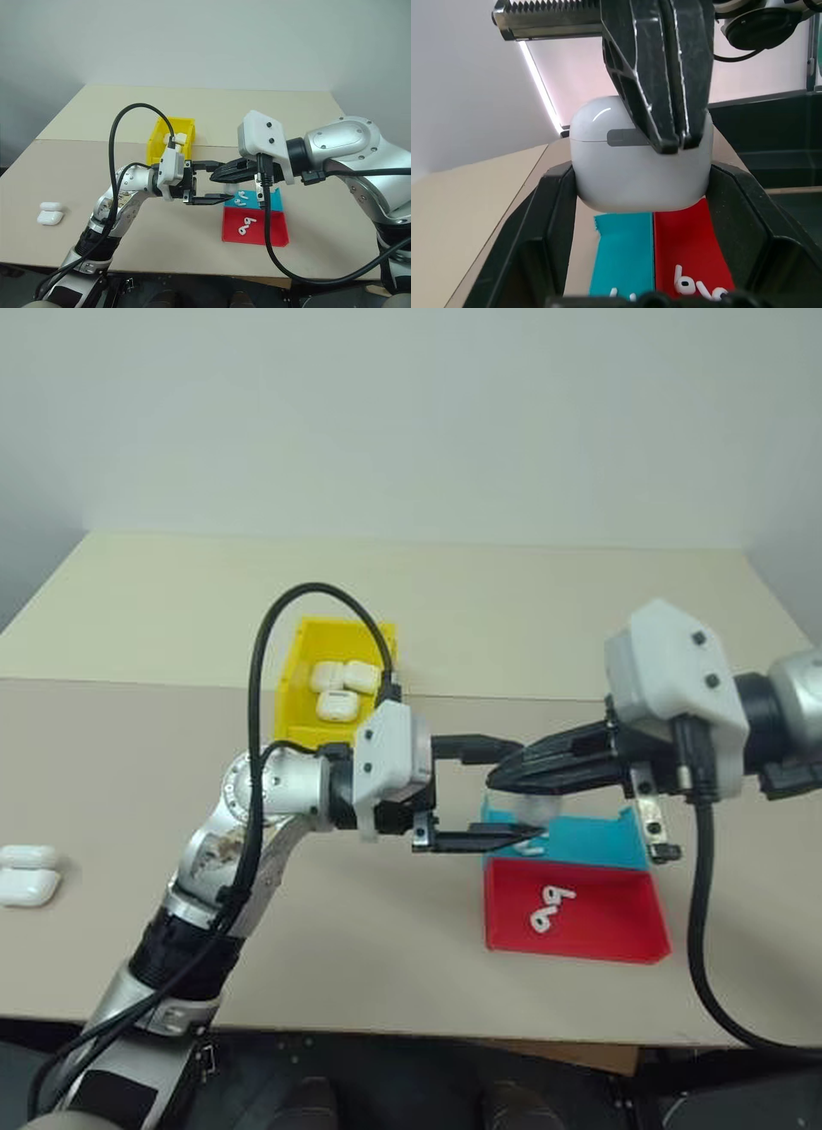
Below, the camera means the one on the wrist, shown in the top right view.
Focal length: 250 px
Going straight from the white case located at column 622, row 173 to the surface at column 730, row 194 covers 3.6 cm.
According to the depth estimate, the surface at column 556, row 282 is 6.7 cm from the camera.
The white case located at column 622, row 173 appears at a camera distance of 9.0 cm.
